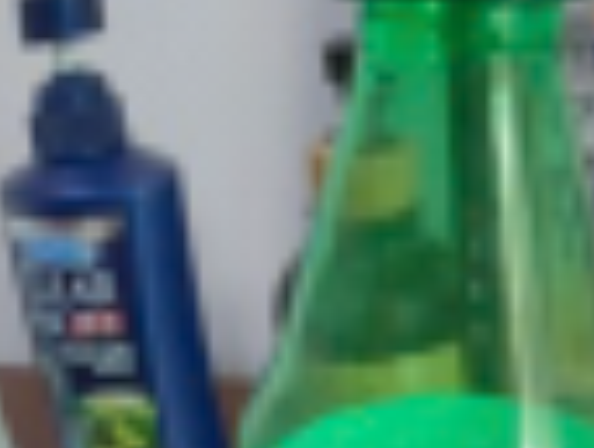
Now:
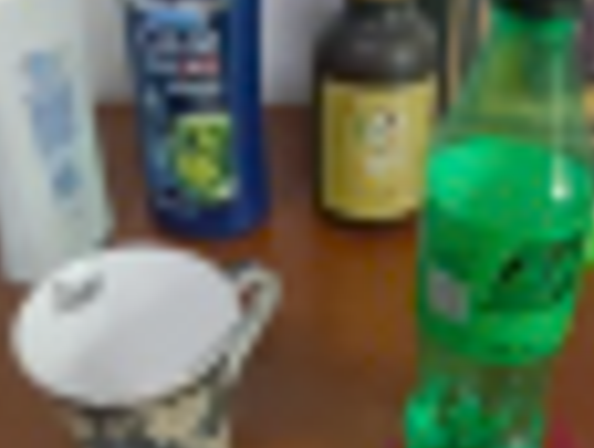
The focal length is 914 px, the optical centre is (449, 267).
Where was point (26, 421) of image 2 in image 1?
out of view
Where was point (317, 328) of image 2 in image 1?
out of view
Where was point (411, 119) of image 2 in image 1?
hidden
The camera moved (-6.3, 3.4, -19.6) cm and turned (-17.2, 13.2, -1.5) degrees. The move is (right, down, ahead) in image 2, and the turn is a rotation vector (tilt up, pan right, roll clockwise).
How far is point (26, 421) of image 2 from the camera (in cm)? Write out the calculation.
In image 1: out of view, so can't triangulate
Depth by eye ≈ 42.1 cm
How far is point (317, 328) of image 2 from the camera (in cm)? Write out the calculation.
In image 1: out of view, so can't triangulate
Depth by eye ≈ 49.5 cm
